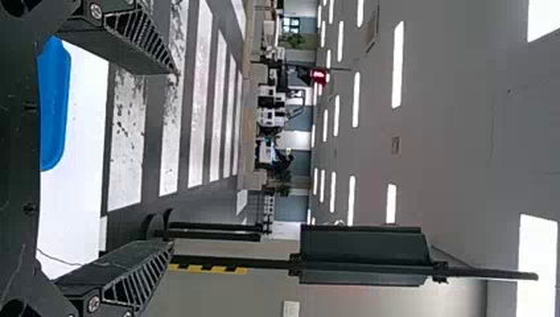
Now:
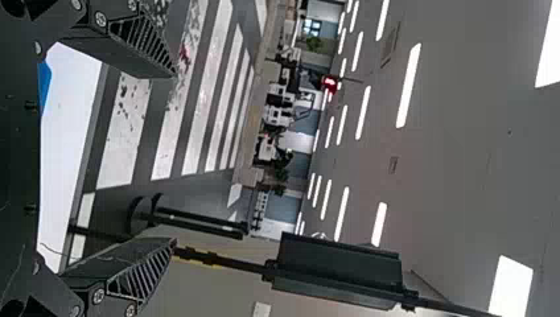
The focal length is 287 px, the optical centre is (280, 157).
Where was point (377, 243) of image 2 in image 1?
[393, 223]
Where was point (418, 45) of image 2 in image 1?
[400, 24]
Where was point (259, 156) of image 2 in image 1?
[260, 159]
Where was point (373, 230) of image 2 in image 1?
[386, 212]
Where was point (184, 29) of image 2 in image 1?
[169, 41]
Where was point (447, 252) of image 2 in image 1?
[465, 221]
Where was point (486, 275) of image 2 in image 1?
[509, 236]
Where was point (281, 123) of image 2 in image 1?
[277, 124]
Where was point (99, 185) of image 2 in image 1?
[110, 207]
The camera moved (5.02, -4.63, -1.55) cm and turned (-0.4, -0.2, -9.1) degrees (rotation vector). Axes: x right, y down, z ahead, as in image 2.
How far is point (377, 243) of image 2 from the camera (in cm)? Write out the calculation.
In image 1: (393, 223)
Lens distortion: small
Corrected for the turn = (393, 223) rotated by (0.4, 0.2, 9.1) degrees = (382, 238)
Disparity in x = 382 - 377 = 5 px, too small to triangulate
Depth ~ 411.9 cm
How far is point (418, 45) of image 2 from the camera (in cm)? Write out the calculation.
In image 1: (400, 24)
Lens distortion: small
Corrected for the turn = (400, 24) rotated by (0.4, 0.2, 9.1) degrees = (421, 42)
Disparity in x = 421 - 418 = 3 px, too small to triangulate
Depth ~ 423.3 cm
